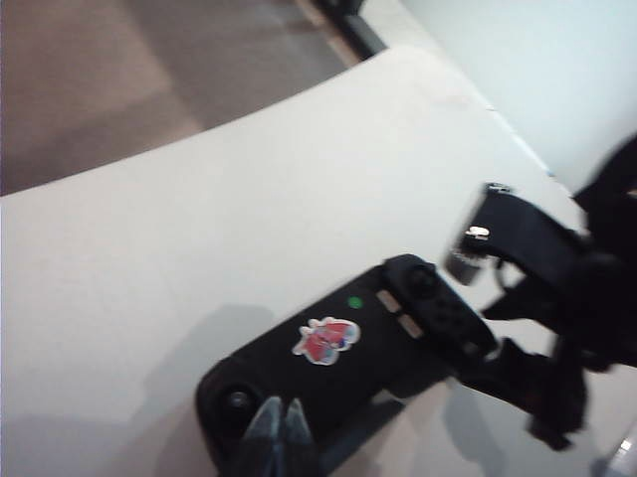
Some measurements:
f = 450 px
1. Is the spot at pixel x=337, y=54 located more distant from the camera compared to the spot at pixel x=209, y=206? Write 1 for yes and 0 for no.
1
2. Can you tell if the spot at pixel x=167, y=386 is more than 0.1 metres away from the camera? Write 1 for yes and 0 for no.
1
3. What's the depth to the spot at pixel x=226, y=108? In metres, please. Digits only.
1.405
